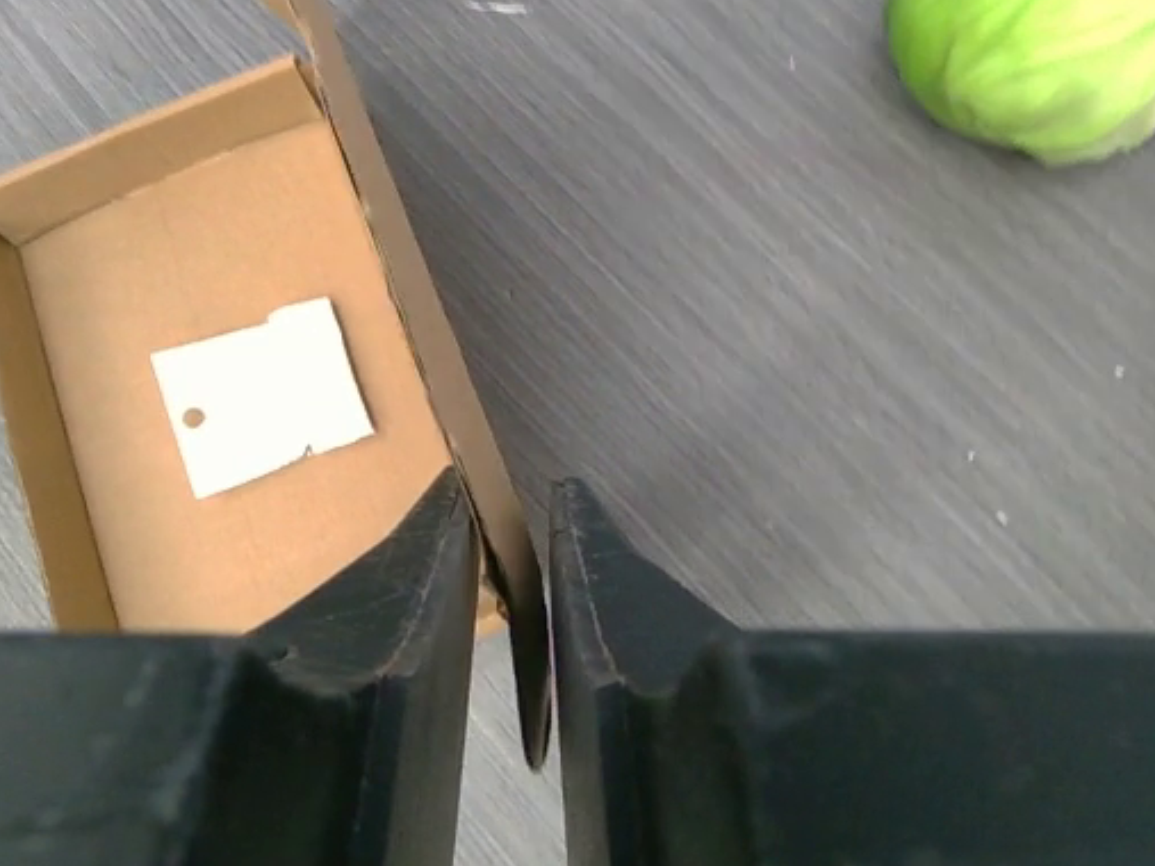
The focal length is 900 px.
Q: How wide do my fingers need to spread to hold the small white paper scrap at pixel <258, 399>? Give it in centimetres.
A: 6.8 centimetres, roughly.
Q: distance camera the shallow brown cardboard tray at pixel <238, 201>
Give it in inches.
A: Looks like 13.1 inches.
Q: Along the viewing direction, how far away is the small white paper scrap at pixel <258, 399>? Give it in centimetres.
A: Roughly 31.2 centimetres.
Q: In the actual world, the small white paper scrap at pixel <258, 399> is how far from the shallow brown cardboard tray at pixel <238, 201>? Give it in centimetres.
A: My estimate is 7.7 centimetres.
